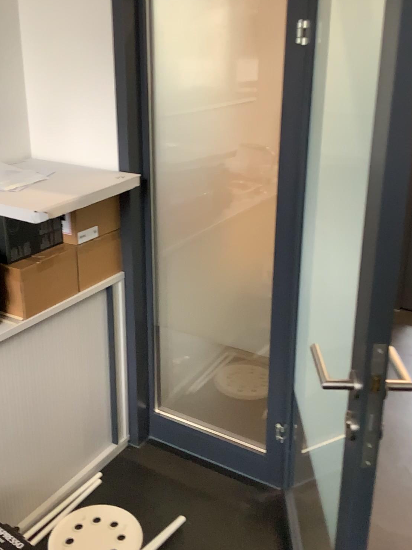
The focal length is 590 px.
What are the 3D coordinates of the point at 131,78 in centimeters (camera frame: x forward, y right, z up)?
(198, -26, 68)

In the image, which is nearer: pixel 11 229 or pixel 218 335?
pixel 11 229

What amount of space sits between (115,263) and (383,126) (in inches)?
57.6

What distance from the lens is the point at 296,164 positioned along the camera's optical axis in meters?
1.82

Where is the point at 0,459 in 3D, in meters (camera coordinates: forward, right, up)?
(1.91, -0.66, -0.59)

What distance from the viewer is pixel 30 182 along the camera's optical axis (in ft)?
6.46

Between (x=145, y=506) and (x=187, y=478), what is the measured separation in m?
0.22

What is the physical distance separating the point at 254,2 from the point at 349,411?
4.24 feet

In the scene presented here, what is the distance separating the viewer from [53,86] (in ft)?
7.09

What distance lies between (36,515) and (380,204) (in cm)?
171

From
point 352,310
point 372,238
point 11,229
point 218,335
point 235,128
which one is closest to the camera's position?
point 372,238

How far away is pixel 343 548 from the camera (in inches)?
47.1

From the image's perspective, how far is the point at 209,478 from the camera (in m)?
2.33

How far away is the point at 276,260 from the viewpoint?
6.55ft

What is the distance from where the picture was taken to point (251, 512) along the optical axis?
2168 mm

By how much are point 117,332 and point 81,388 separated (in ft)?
0.82

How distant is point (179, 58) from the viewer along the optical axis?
1990 millimetres

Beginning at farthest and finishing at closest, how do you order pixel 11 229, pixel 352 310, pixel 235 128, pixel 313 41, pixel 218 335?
pixel 218 335 > pixel 235 128 > pixel 11 229 > pixel 313 41 > pixel 352 310

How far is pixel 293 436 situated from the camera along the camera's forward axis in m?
2.12

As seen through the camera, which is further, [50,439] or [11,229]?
[50,439]

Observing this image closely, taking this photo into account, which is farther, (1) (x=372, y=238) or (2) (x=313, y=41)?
(2) (x=313, y=41)

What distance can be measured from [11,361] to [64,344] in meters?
0.25

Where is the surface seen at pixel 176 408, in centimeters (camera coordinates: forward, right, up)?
(274, -14, -61)
